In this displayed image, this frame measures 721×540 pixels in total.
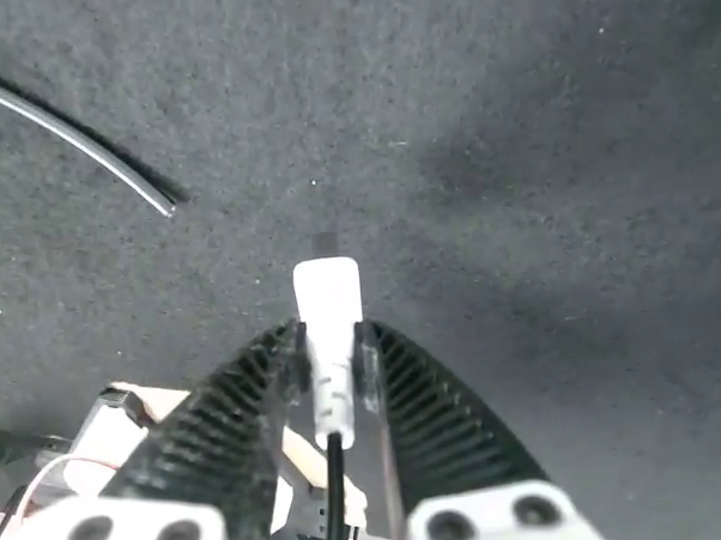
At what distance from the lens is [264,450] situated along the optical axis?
0.314 ft

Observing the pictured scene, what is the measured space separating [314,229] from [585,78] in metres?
0.085

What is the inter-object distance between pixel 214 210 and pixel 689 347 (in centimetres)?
15.5

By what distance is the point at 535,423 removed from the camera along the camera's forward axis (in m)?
0.205

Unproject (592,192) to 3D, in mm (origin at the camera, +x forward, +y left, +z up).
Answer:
(146, -62, 21)

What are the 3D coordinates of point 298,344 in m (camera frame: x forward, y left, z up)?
(0.124, 0.014, -0.017)

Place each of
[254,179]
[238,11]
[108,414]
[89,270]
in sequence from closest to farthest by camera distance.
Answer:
1. [238,11]
2. [254,179]
3. [89,270]
4. [108,414]

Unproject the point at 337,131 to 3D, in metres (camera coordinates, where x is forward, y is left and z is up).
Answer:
(0.148, 0.006, 0.038)

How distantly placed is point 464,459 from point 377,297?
95 mm

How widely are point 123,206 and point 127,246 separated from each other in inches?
0.64

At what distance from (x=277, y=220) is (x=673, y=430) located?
0.157 meters

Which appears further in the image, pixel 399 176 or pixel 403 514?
pixel 399 176

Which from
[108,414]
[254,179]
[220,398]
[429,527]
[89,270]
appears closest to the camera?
[429,527]

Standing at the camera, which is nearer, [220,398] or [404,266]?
[220,398]

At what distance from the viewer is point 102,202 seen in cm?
17.6

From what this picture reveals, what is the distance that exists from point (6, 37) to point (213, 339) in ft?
0.379

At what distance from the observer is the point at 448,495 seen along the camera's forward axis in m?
0.081

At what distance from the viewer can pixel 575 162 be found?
142 millimetres

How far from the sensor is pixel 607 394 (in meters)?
0.189

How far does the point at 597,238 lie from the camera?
154 mm

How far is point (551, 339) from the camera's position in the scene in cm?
17.9

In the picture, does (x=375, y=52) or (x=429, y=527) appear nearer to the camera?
(x=429, y=527)

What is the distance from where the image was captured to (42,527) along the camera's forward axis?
0.241 ft
